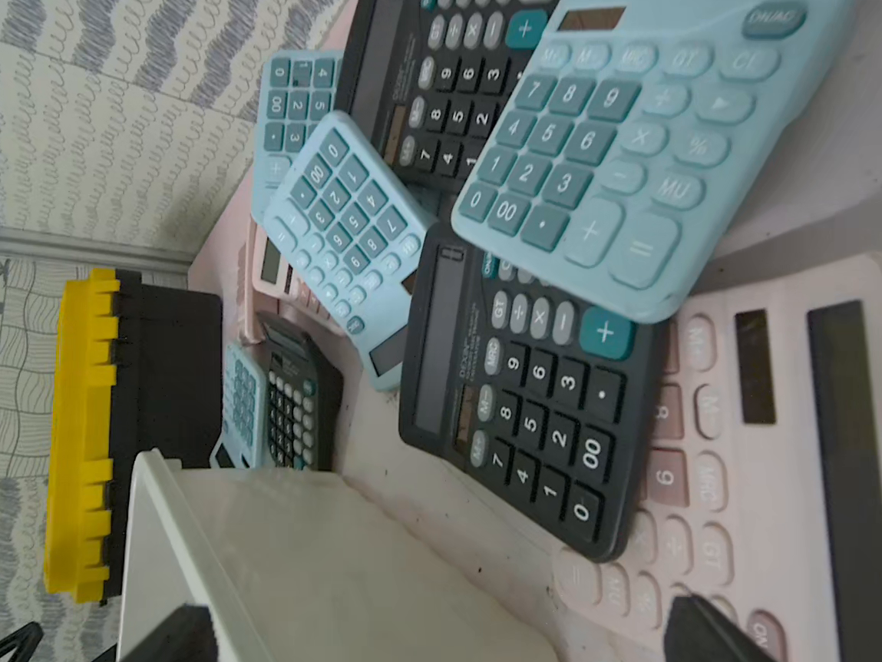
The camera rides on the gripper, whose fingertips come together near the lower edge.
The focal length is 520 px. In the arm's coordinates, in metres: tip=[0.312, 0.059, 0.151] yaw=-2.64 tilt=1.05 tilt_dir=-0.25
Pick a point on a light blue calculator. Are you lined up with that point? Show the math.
Light blue calculator: at (699, 26)
Where the gripper would land if it went straight down: (731, 543)
Offset right in the picture ≈ 0.009 m (as if seen from straight overhead; perspective puts the point's pixel left of the landing spot)
Offset up in the picture ≈ 0.165 m
Picture right, in the arm's axes = (cos(yaw), sin(yaw)) = (cos(-2.64), sin(-2.64)) = (-0.877, -0.481)
Picture up, in the arm's axes = (-sin(yaw), cos(yaw)) = (0.481, -0.877)
Move = offset right * picture right + offset up * picture up = 0.009 * (-0.877, -0.481) + 0.165 * (0.481, -0.877) = (0.071, -0.149) m
Target = tip + move = (0.312, 0.059) + (0.071, -0.149) = (0.383, -0.090) m
Distance to move = sqrt(0.071^2 + (-0.149)^2) = 0.165 m
Lined up (within 0.02 m)? 0.165 >= 0.02, so no
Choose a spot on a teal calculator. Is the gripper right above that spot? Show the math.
Teal calculator: at (300, 74)
Where the gripper would land if it went straight down: (731, 543)
Offset right in the picture ≈ -0.244 m
Offset up in the picture ≈ 0.265 m
Picture right, in the arm's axes = (cos(yaw), sin(yaw)) = (cos(-2.64), sin(-2.64)) = (-0.877, -0.481)
Picture up, in the arm's axes = (-sin(yaw), cos(yaw)) = (0.481, -0.877)
Move = offset right * picture right + offset up * picture up = -0.244 * (-0.877, -0.481) + 0.265 * (0.481, -0.877) = (0.341, -0.115) m
Target = tip + move = (0.312, 0.059) + (0.341, -0.115) = (0.653, -0.056) m
Distance to move = sqrt(0.341^2 + (-0.115)^2) = 0.360 m
Lined up (within 0.02 m)? 0.360 >= 0.02, so no
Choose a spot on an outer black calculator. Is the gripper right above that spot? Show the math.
Outer black calculator: at (449, 26)
Where the gripper would land if it went straight down: (731, 543)
Offset right in the picture ≈ -0.125 m
Offset up in the picture ≈ 0.246 m
Picture right, in the arm's axes = (cos(yaw), sin(yaw)) = (cos(-2.64), sin(-2.64)) = (-0.877, -0.481)
Picture up, in the arm's axes = (-sin(yaw), cos(yaw)) = (0.481, -0.877)
Move = offset right * picture right + offset up * picture up = -0.125 * (-0.877, -0.481) + 0.246 * (0.481, -0.877) = (0.228, -0.156) m
Target = tip + move = (0.312, 0.059) + (0.228, -0.156) = (0.540, -0.097) m
Distance to move = sqrt(0.228^2 + (-0.156)^2) = 0.276 m
Lined up (within 0.02 m)? 0.276 >= 0.02, so no
